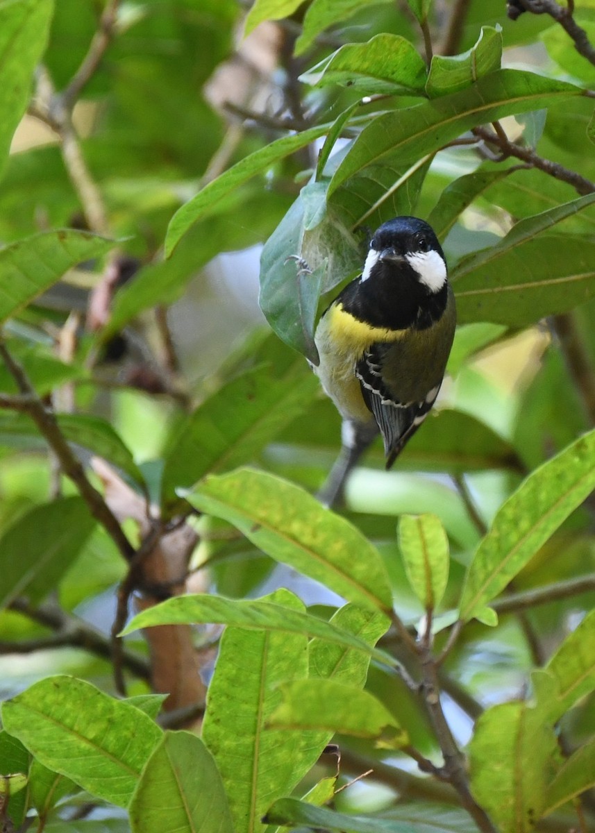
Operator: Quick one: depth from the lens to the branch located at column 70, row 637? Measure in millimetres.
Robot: approximately 655 millimetres
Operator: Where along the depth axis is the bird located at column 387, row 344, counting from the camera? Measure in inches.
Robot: approximately 25.2 inches
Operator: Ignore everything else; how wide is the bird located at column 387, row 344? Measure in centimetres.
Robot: approximately 5.6 centimetres
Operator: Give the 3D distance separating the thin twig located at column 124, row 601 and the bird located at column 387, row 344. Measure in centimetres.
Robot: approximately 15.3 centimetres
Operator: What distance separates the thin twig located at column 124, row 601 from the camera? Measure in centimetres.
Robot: approximately 60.5 centimetres
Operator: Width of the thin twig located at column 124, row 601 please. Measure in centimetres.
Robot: approximately 0.4 centimetres
